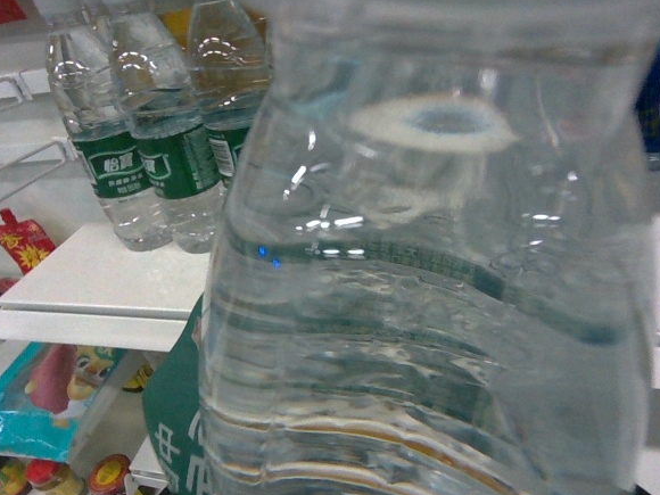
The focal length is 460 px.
If I drew a straight line from the spot at x=77, y=419 to the spot at x=158, y=277, how long would it be?
Options: 68.4 cm | 44.6 cm | 29.1 cm | 105.0 cm
29.1 cm
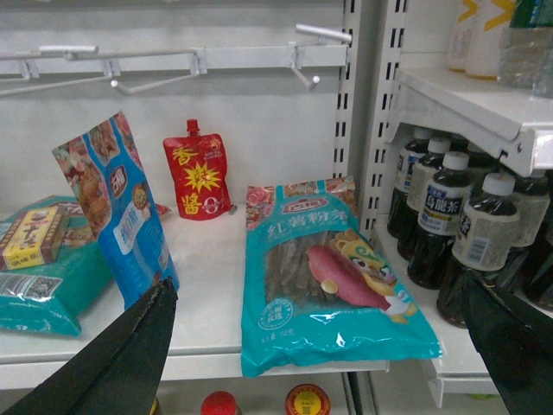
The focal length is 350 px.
If I drew a straight line from the spot at x=479, y=347 to the spot at x=357, y=197, how long would it be?
Options: 64.7 cm | 99.6 cm
64.7 cm
